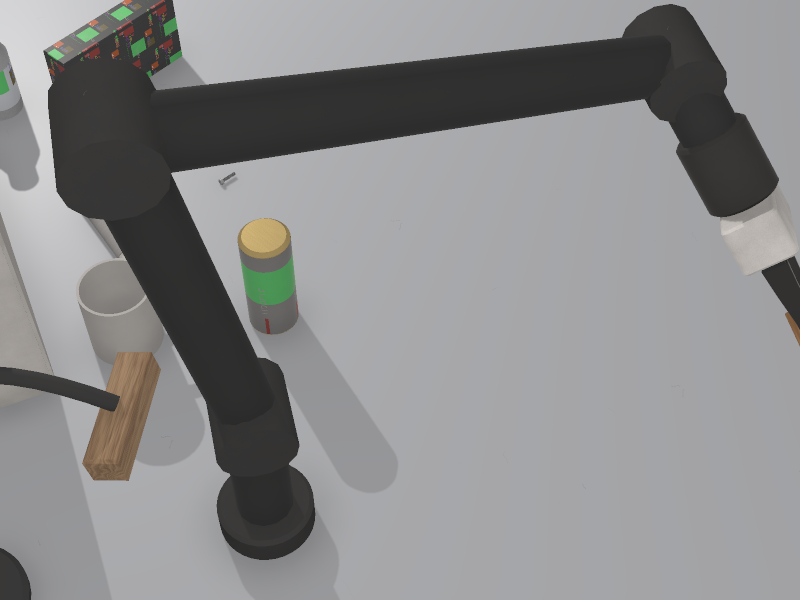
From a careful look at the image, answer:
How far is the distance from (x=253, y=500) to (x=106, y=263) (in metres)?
0.324

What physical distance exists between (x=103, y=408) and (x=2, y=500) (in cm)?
44.4

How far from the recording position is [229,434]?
1026 mm

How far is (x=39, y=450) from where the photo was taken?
4.122 feet

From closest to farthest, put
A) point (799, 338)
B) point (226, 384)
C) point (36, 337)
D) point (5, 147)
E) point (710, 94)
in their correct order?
point (226, 384) < point (710, 94) < point (799, 338) < point (36, 337) < point (5, 147)

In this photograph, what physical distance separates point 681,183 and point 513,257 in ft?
0.767

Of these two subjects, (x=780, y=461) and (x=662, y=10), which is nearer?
(x=662, y=10)

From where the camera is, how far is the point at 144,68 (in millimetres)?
1580

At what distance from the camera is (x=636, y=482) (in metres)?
1.234

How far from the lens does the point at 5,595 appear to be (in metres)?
1.141

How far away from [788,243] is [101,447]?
60.6cm

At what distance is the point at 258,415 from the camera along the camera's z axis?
1029mm

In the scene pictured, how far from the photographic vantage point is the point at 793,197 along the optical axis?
1.470m

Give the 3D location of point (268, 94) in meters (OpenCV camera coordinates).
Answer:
(-0.087, -0.136, 0.836)

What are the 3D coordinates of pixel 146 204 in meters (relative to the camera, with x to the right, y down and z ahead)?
(-0.159, -0.060, 0.793)

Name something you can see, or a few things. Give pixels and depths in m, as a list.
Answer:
- mug (114, 296): 1.341 m

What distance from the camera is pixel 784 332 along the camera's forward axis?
1.348 m

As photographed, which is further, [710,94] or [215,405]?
[710,94]
